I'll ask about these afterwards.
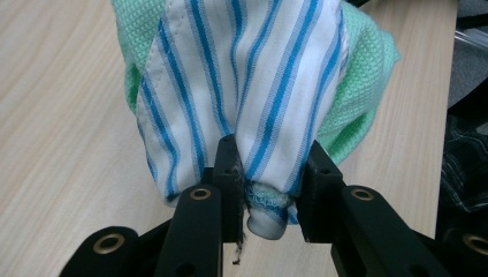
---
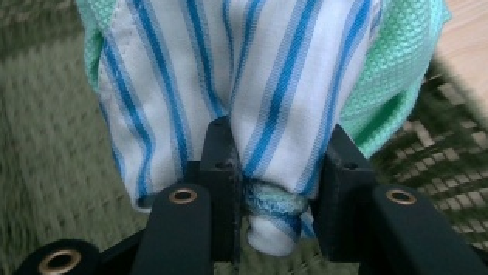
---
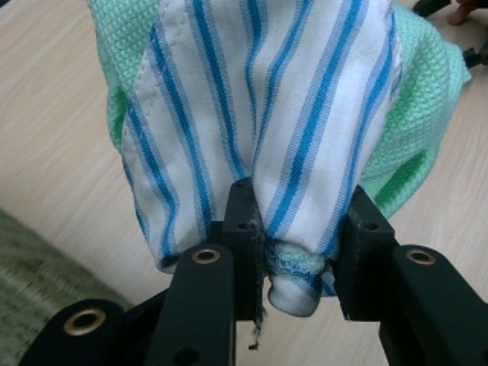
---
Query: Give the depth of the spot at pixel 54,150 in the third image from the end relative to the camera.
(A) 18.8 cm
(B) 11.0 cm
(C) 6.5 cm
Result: A
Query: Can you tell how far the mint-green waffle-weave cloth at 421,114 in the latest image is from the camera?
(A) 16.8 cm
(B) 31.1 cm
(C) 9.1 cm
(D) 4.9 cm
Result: C
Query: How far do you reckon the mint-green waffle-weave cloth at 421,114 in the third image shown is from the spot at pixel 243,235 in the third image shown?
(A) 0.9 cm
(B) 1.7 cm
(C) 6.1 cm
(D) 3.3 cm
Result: C
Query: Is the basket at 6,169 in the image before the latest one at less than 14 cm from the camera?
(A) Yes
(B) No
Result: B
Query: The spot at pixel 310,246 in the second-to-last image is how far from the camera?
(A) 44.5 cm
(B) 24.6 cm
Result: B
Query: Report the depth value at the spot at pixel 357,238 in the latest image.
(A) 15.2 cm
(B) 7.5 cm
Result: B
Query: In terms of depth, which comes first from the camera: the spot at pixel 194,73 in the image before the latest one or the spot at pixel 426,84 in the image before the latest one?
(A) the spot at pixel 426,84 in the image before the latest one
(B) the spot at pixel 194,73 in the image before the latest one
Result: B
